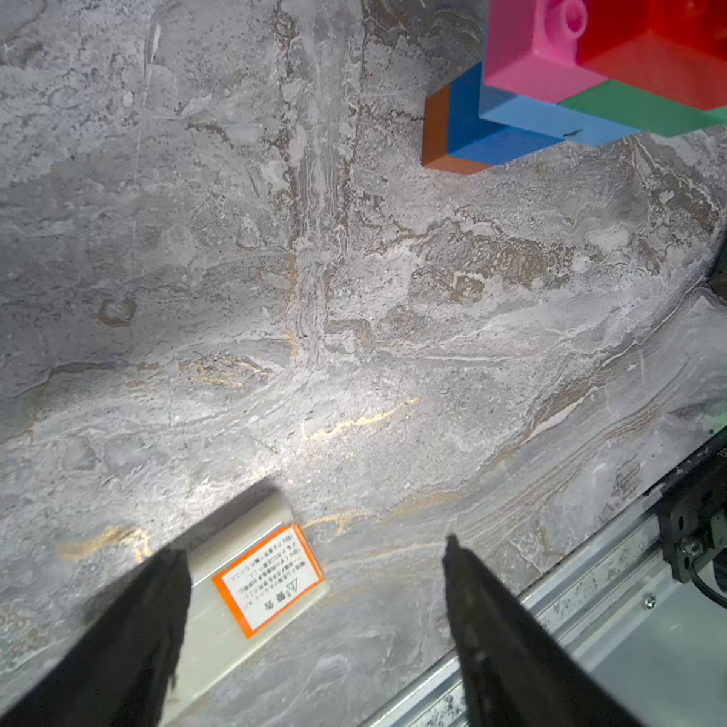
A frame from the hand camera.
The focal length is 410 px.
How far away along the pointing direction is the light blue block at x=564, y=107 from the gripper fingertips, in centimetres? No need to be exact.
9cm
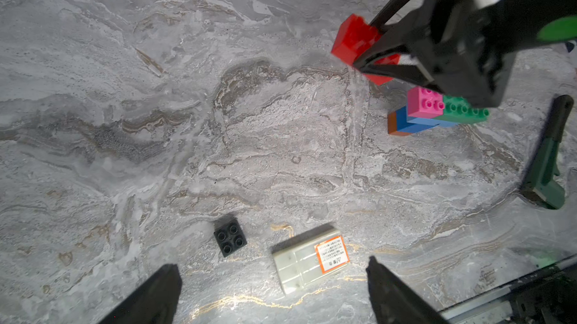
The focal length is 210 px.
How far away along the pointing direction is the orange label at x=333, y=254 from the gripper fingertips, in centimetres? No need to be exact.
14cm
